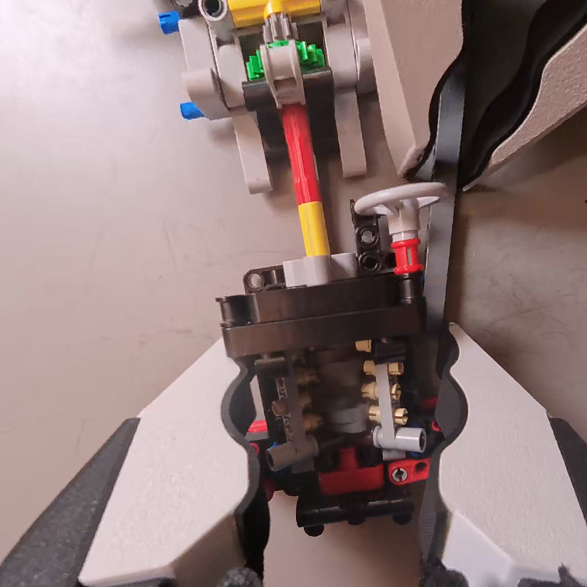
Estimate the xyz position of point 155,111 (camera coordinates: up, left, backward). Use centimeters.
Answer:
(6.0, 4.6, -16.1)

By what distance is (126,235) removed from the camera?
16.6 centimetres

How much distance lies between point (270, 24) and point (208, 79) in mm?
22

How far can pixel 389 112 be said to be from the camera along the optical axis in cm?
11.6

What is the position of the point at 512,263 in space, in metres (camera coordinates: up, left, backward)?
(0.010, -0.081, -0.142)

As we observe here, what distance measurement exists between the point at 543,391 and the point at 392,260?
81mm

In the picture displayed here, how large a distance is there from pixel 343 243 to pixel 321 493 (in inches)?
3.56

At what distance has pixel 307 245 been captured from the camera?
131 mm

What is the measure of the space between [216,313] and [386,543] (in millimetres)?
122

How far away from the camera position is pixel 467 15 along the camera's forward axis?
0.294ft

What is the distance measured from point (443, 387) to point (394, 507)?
0.052 m

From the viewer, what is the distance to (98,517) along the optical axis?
68 mm

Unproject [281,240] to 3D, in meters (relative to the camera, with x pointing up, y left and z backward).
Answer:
(0.018, 0.003, -0.157)

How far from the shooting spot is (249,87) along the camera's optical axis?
0.419 feet

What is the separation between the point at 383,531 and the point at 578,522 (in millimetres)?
119

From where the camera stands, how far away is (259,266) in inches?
6.25

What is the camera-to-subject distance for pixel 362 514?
0.123 m

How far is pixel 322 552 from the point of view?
6.38 inches
